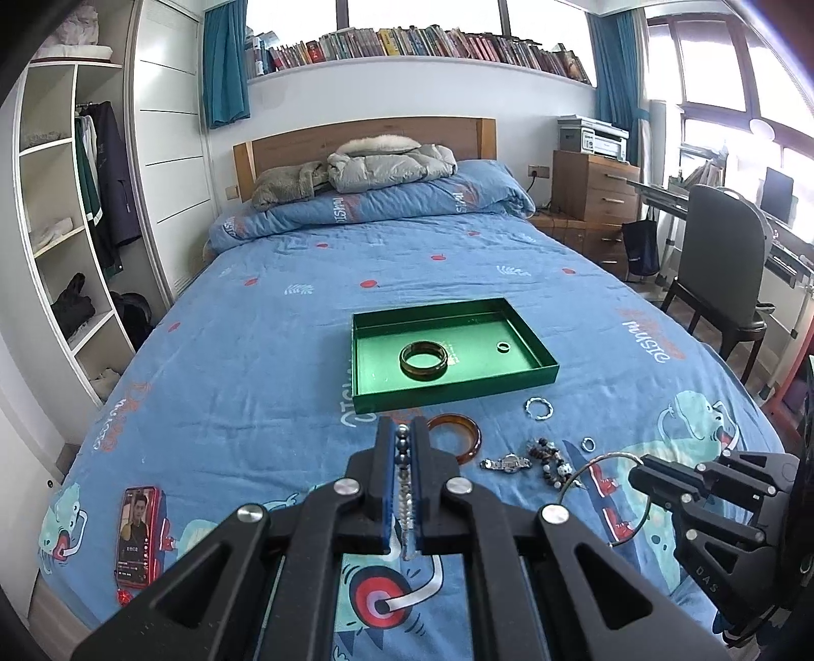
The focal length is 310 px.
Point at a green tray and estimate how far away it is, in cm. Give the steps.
Position in the image: (470, 329)
Opposite edges: (352, 364), (539, 341)
Apparent span = √((539 − 352)² + (364 − 341)²) = 188 px
True span ≈ 31.1 cm
Depth = focal length × true span ÷ apparent span = 310 × 31.1 ÷ 188 = 51.3 cm
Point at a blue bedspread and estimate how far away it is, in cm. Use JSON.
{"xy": [233, 407], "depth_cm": 43.1}
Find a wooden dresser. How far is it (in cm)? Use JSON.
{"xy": [591, 196], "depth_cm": 145.6}
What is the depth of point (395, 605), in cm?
21.8
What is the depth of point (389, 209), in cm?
127.8
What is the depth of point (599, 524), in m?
0.249
